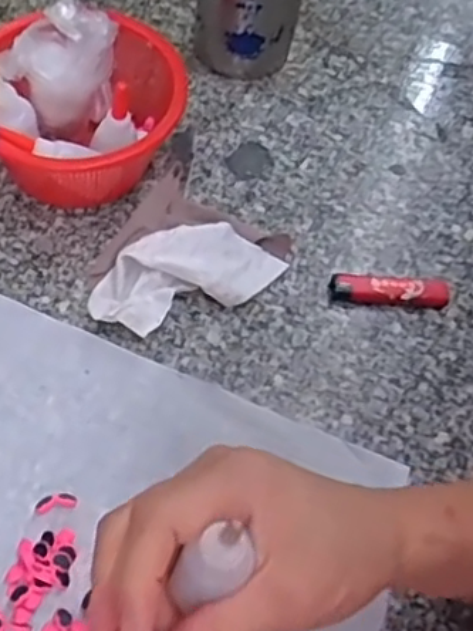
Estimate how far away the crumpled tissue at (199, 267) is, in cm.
52.5
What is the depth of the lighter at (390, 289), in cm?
53.2
